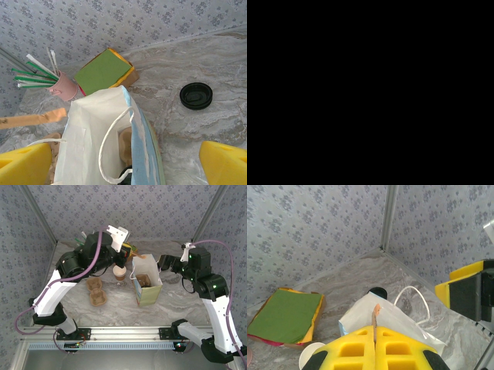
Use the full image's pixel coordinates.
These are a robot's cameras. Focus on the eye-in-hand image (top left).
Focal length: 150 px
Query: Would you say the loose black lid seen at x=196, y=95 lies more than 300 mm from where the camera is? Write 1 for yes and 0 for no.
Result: 1
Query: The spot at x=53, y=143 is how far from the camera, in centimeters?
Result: 57.8 cm
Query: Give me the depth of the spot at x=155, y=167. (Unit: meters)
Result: 0.282 m
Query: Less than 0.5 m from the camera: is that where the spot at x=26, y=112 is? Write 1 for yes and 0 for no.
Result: 0
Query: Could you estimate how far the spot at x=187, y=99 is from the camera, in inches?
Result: 18.2 in
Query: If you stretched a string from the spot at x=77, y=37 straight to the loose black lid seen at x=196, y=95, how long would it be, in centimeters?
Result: 55.7 cm
